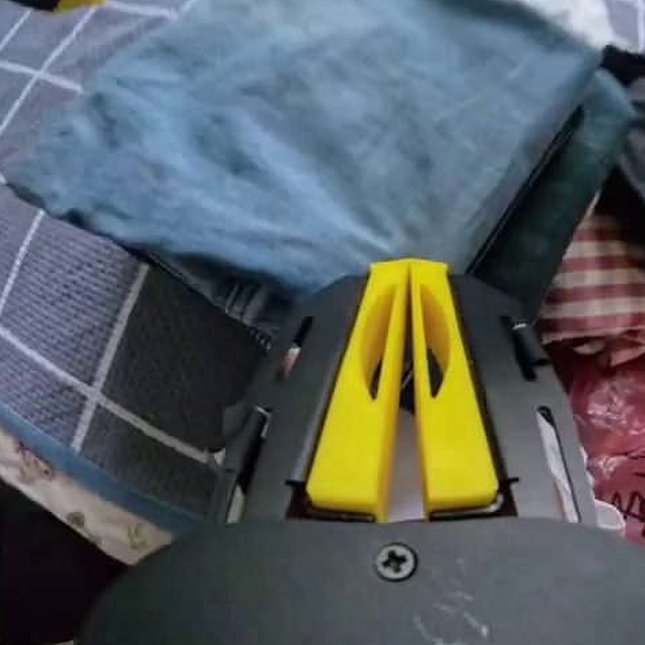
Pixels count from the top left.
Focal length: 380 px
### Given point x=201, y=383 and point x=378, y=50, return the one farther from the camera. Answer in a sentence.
Of point x=201, y=383 and point x=378, y=50, the more remote from the camera is point x=201, y=383.

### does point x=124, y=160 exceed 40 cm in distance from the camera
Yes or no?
no

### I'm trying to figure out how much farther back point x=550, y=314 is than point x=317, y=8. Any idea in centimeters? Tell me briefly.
Depth-wise, point x=550, y=314 exceeds point x=317, y=8 by 7.2 cm.

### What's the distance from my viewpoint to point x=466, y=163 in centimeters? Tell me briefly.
The scene depth at point x=466, y=163 is 18.2 cm.

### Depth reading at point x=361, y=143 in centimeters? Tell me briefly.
Point x=361, y=143 has a depth from the camera of 19.4 cm.

